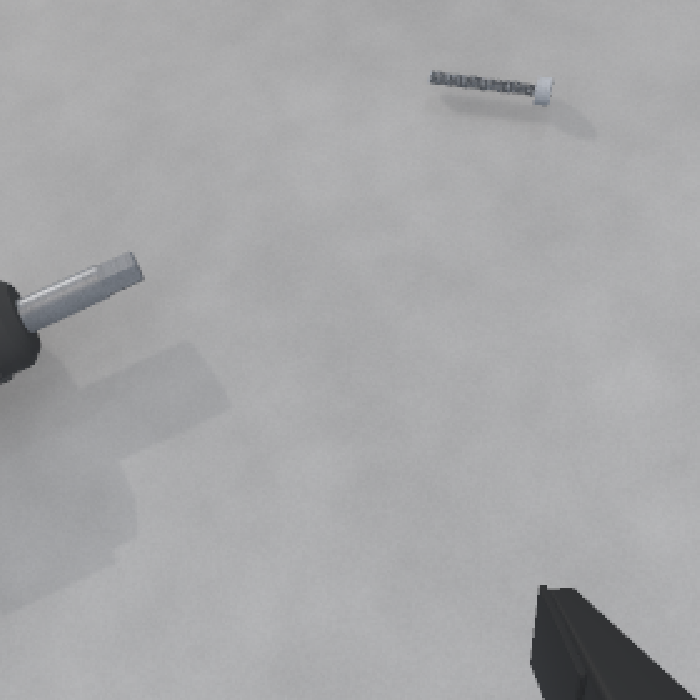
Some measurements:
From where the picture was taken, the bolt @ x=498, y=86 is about 25.7 cm away.
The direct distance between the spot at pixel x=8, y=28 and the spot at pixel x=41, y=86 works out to 3.1 cm.
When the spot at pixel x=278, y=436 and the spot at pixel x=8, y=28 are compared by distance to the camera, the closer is the spot at pixel x=278, y=436.
